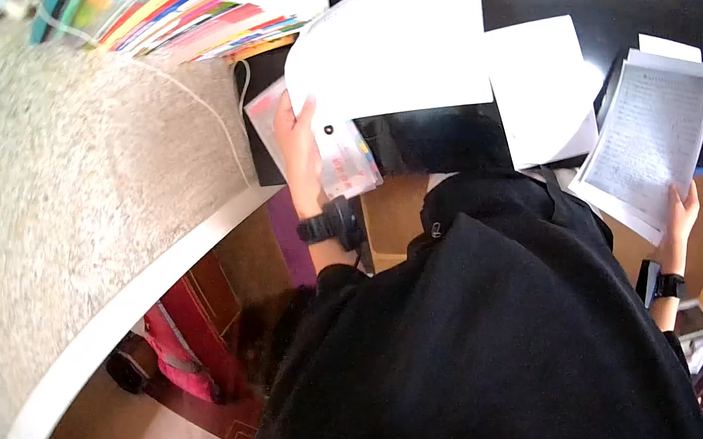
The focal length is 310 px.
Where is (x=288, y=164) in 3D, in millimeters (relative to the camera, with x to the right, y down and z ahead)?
(-87, -74, 413)

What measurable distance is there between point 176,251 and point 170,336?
7.878 feet

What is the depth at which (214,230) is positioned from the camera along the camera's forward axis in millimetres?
681

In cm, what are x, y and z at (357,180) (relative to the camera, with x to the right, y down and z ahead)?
(1.2, -8.7, 68.9)

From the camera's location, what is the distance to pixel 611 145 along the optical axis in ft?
1.35

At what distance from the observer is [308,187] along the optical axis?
413 mm

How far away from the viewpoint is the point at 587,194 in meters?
0.44

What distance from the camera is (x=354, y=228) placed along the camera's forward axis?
0.40 m

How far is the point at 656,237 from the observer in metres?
0.32

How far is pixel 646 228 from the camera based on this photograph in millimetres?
339

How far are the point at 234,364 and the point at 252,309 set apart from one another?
66.5cm

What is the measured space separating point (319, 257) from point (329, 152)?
0.33 meters

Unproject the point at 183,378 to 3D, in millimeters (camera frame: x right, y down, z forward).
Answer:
(-1746, 1577, 2490)

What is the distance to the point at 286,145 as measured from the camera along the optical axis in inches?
16.07

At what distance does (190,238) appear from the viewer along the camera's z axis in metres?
0.61
